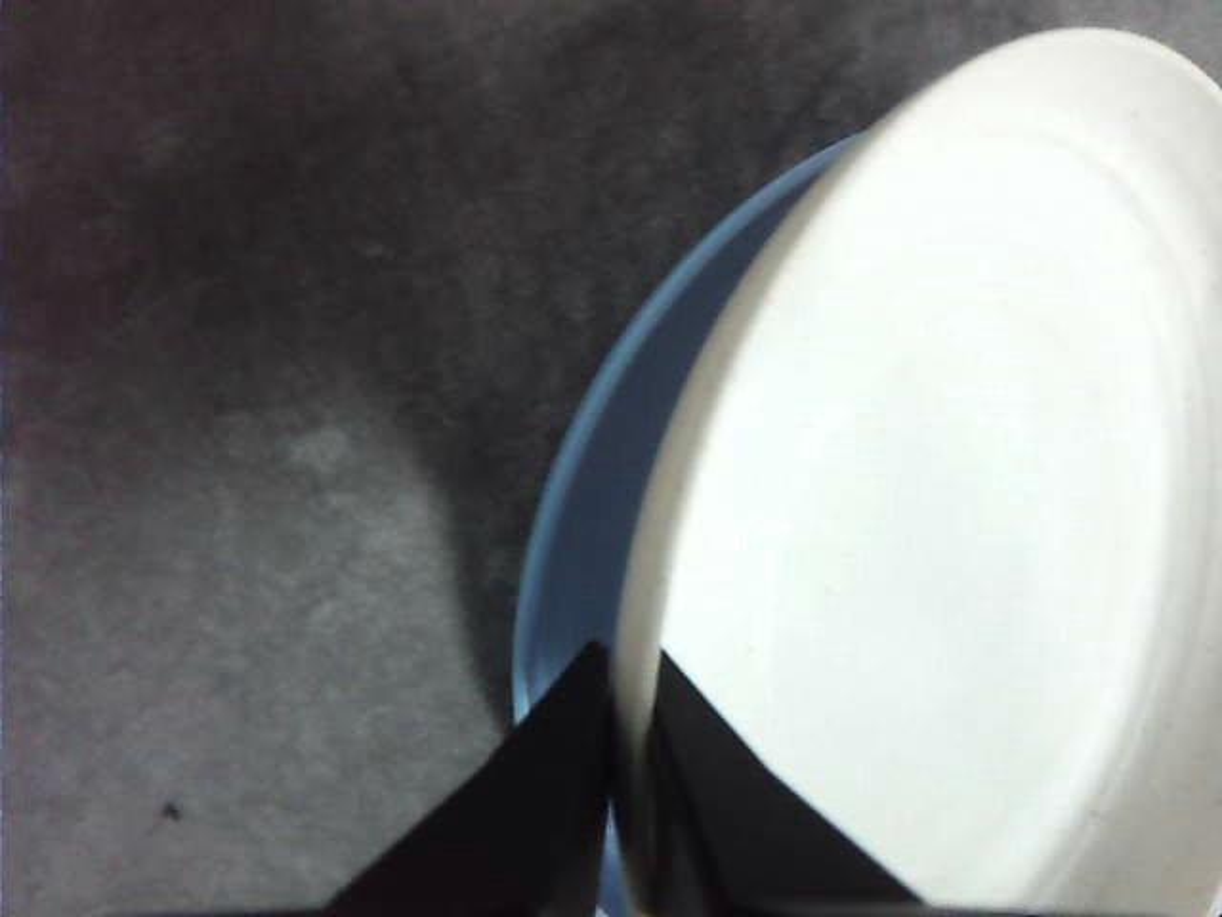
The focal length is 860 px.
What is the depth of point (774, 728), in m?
0.139
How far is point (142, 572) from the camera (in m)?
0.143
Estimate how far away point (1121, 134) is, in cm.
14.6
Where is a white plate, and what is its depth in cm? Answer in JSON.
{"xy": [927, 545], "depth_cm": 15.7}
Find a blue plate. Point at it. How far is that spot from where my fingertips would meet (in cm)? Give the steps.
Where the fingertips would meet: pixel (632, 667), depth ≈ 12.3 cm
Blue plate: pixel (579, 545), depth ≈ 16.1 cm
Forward = object depth − fingertip depth = 16.1 − 12.3 = 3.8 cm
Right of the fingertips ≈ -1.0 cm
Down from the fingertips ≈ -1.4 cm
Distance = √(forward² + right² + down²) = √(3.8² + (-1.0)² + (-1.4)²) = 4.2 cm
